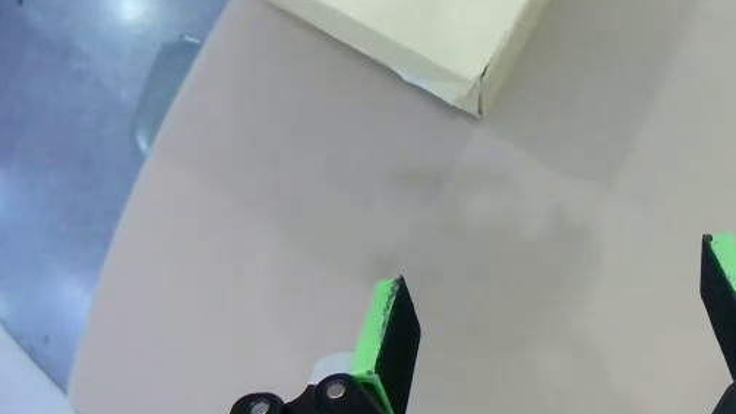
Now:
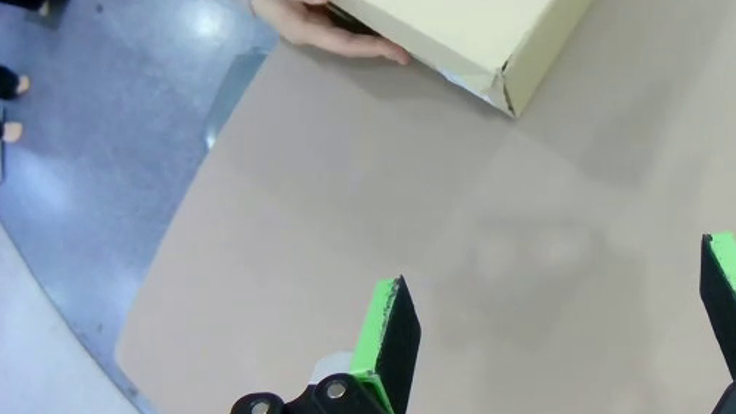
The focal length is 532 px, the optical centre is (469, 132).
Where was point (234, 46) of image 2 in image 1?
[160, 32]
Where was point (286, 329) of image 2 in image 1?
[249, 359]
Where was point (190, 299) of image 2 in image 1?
[142, 331]
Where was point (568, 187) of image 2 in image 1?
[542, 188]
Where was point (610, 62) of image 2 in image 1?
[580, 50]
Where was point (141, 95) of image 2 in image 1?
[67, 91]
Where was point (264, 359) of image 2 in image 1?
[229, 391]
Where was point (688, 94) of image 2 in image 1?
[663, 82]
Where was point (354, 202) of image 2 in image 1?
[310, 217]
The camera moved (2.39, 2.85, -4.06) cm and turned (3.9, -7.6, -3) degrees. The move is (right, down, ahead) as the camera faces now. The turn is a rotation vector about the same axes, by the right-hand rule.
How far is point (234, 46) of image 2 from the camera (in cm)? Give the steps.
Match in image 1: (160, 32)
Lens distortion: too large to triangulate
Depth ≈ 153.8 cm
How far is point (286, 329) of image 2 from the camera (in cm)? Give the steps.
Match in image 1: (249, 359)
Lens distortion: too large to triangulate
Depth ≈ 43.3 cm
